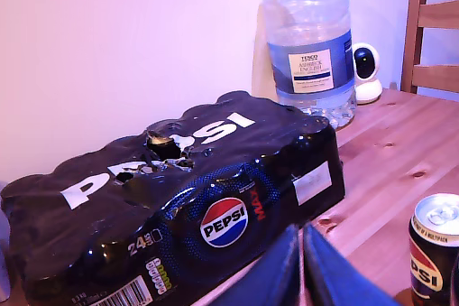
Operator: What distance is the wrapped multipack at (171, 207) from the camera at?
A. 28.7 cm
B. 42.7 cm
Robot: B.
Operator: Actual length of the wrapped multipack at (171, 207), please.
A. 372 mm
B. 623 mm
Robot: A.
